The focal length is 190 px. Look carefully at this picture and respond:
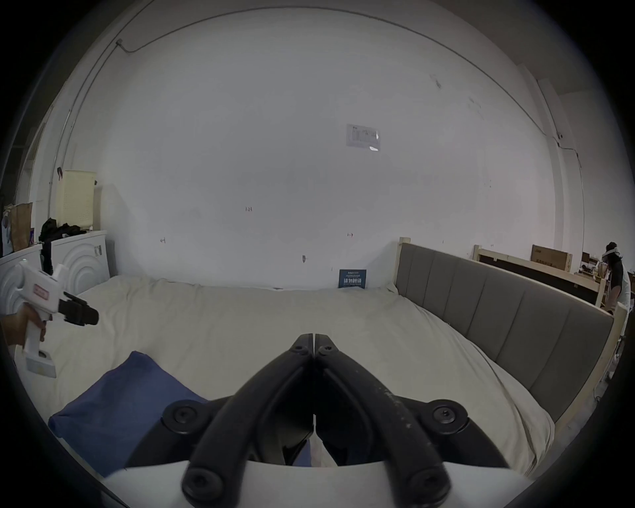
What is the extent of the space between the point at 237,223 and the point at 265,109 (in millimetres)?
747

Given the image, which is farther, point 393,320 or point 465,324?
point 393,320

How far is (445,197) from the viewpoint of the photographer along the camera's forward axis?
1.146 metres

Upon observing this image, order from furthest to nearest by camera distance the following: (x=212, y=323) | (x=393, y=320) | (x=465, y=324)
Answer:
(x=393, y=320)
(x=212, y=323)
(x=465, y=324)

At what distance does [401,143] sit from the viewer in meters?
1.046

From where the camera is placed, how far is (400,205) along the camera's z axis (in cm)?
112.3

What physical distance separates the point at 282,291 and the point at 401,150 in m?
1.179

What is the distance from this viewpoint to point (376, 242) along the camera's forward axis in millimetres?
1146

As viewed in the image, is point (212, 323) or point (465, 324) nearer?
point (465, 324)

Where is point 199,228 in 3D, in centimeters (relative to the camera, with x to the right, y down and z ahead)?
(-73.3, -16.3, 100.8)

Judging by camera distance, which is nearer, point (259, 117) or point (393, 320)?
point (393, 320)

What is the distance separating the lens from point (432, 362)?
438 millimetres

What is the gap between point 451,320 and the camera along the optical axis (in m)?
0.576

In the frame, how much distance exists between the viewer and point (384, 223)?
1.132 metres

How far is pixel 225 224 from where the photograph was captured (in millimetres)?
1025

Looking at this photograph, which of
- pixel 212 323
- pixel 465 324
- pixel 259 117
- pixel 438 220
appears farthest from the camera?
pixel 438 220

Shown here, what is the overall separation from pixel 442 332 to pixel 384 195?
2.812ft

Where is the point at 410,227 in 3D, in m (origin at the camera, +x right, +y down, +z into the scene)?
(0.621, -0.181, 1.157)

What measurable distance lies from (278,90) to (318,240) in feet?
3.401

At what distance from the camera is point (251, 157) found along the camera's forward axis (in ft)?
3.190

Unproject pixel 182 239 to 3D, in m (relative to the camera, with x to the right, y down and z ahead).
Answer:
(-0.867, -0.097, 1.004)

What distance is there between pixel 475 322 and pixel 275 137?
1317 millimetres

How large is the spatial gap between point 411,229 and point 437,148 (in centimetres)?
68.6
